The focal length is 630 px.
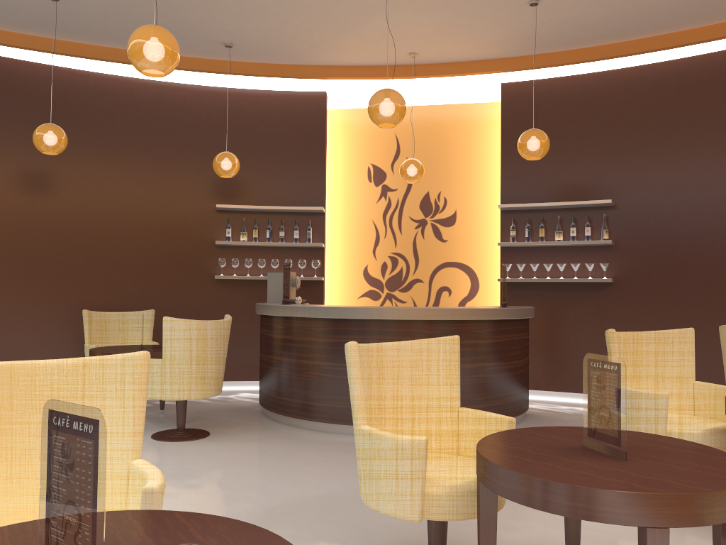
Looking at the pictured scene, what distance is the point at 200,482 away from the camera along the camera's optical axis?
4001 mm

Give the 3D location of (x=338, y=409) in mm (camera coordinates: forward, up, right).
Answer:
(5412, -1181, -211)

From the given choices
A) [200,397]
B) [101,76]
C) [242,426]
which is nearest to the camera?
[200,397]

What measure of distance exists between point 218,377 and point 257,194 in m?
3.33

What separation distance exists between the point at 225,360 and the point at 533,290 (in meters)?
3.87

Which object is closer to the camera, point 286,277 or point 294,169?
point 286,277

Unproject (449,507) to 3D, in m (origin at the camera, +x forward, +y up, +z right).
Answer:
(2.41, -0.90, 0.33)

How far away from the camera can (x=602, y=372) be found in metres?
2.17

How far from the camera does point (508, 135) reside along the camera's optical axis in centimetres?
762

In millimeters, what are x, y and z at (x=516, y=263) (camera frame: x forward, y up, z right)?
(7540, 106, 1841)

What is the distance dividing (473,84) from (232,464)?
18.5ft

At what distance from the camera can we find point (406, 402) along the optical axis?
3.00m

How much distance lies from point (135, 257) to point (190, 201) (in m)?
0.94

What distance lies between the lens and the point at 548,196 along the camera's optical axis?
743 cm

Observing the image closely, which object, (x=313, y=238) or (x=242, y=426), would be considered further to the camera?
(x=313, y=238)

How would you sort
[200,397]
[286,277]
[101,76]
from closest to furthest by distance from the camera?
[200,397], [286,277], [101,76]

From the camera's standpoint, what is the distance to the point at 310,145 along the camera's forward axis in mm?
8053

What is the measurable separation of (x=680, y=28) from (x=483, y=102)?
8.99 feet

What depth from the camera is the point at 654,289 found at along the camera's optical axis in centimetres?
687

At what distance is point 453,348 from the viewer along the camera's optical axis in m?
3.05

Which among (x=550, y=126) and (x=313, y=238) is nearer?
(x=550, y=126)

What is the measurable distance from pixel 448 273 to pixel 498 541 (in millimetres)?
5546

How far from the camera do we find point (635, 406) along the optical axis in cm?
367
